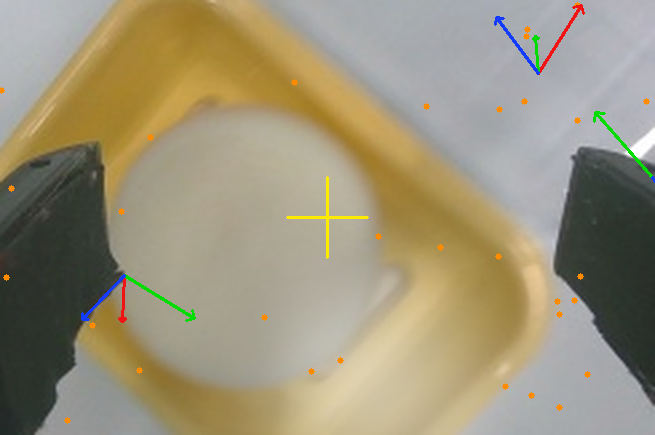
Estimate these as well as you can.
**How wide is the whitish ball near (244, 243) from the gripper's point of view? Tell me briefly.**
Maybe 2.6 inches.

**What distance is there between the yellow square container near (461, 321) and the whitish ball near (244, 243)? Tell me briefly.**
Somewhere around 2.6 inches.

